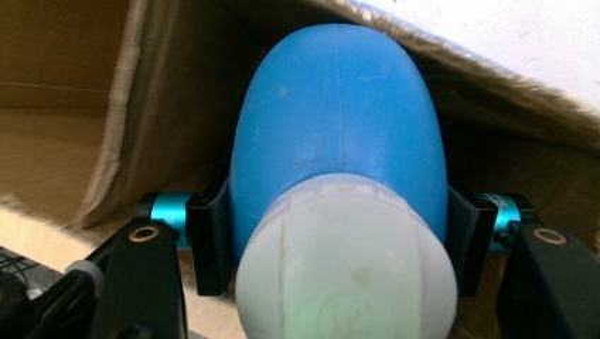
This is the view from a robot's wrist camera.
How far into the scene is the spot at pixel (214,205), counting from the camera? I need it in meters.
Around 0.081 m.
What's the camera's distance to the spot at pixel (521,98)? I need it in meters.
I'd say 0.085 m.
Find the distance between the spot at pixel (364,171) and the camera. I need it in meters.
Depth: 0.074 m.
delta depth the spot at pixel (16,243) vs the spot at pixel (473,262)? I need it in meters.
0.021 m, approximately.
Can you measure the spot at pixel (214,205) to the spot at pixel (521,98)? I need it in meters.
My estimate is 0.089 m.
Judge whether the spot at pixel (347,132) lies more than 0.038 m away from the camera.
Yes.
